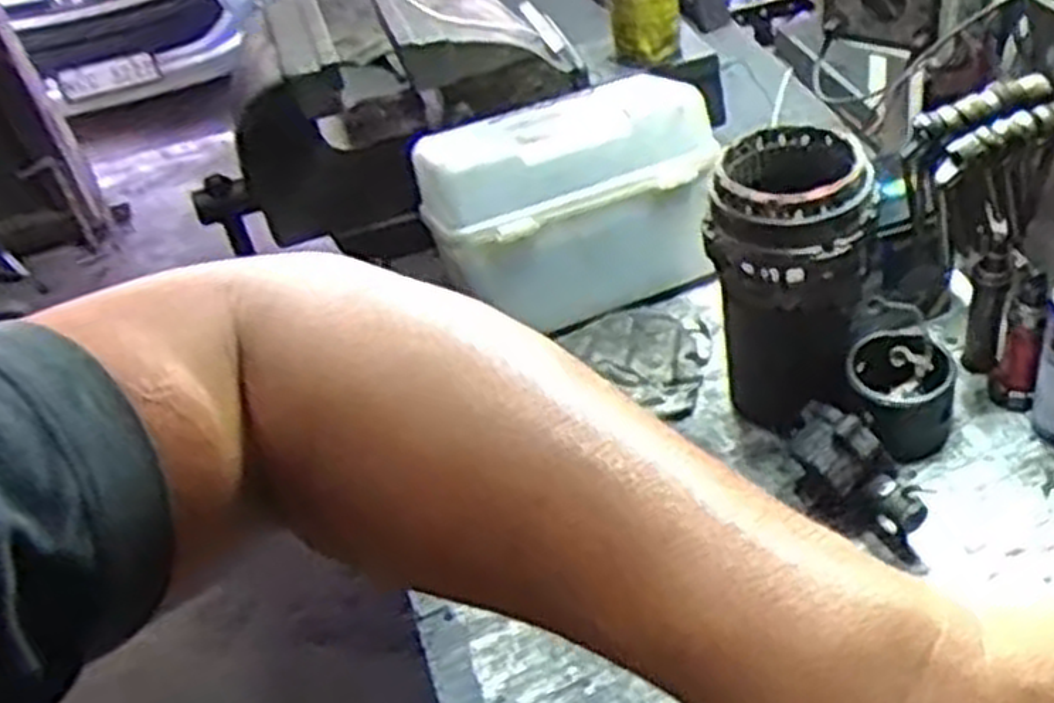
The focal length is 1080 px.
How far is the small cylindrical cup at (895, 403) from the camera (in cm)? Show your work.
Endpoints: (903, 328), (904, 464)
Actual size ≈ 11.2 cm
Size in pixels = √((904 − 903)² + (464 − 328)²) = 136 px
Distance = focal length × actual size / size in pixels = 1080 × 11.2 / 136 = 88.9 cm
